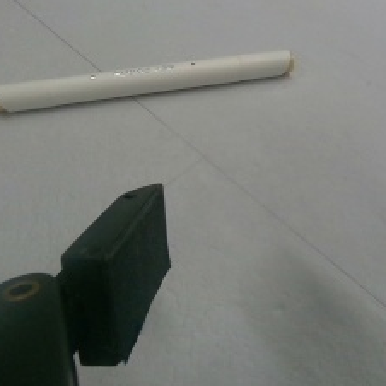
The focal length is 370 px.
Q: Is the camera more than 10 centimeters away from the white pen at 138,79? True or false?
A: true
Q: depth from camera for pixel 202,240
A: 14.7 centimeters
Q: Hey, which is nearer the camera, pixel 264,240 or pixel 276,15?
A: pixel 264,240
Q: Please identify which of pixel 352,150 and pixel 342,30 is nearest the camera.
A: pixel 352,150
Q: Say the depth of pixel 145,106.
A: 18.8 centimeters
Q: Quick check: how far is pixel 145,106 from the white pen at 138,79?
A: 1.3 centimeters
